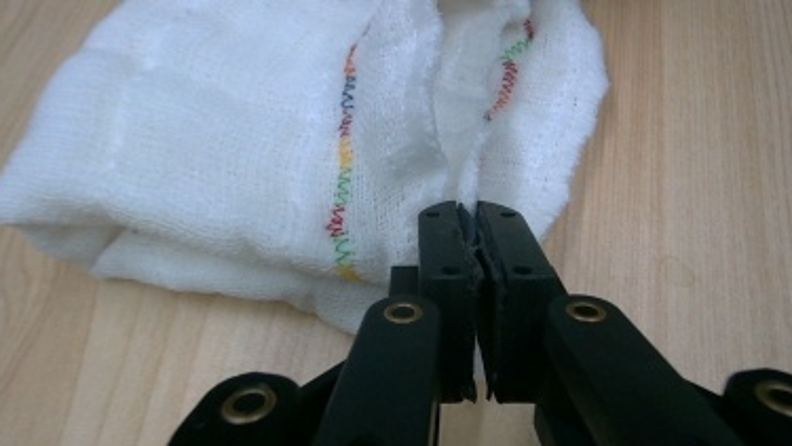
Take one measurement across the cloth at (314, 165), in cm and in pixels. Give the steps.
Real size ≈ 14.6 cm
Edge pixels: (7, 165), (573, 165)
Apparent size = 573 - 7 = 566 px
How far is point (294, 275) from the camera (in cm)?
11.3
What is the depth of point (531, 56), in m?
0.13
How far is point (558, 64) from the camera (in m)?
0.13
